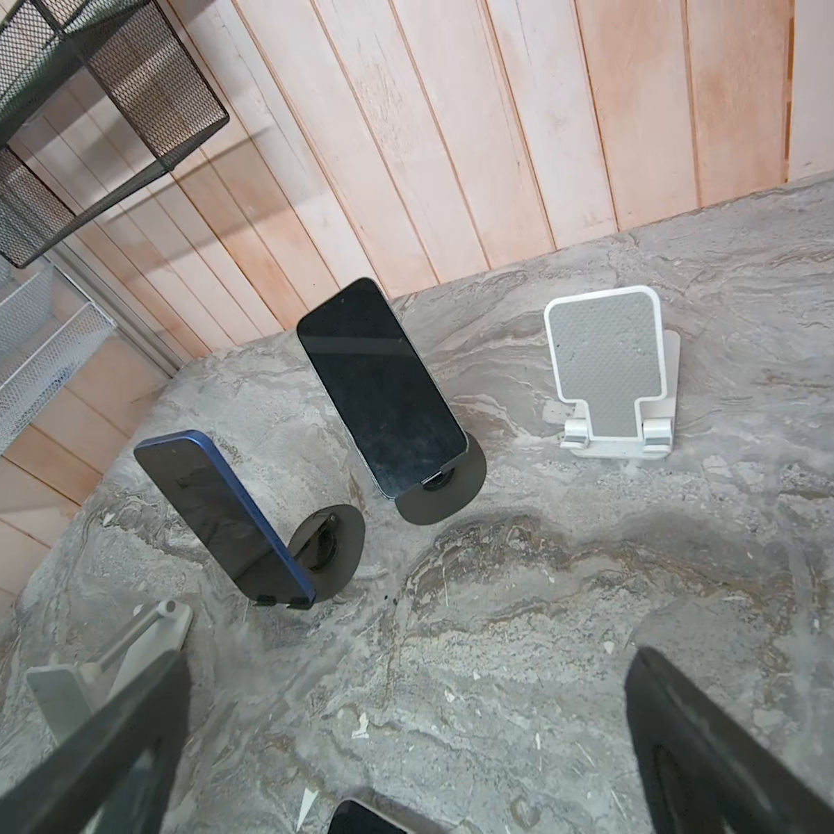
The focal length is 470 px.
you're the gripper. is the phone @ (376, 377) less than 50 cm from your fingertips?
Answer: Yes
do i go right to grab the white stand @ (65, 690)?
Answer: No
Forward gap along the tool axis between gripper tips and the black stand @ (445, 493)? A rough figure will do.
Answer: 24 cm
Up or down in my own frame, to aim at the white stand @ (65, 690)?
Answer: Down
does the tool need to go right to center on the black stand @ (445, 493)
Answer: Yes
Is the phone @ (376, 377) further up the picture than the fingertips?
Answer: Yes
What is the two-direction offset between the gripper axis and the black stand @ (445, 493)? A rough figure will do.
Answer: Right by 4 cm, down by 13 cm
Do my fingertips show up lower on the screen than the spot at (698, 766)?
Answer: No
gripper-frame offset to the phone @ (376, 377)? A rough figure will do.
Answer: Left by 2 cm, down by 4 cm, forward by 25 cm
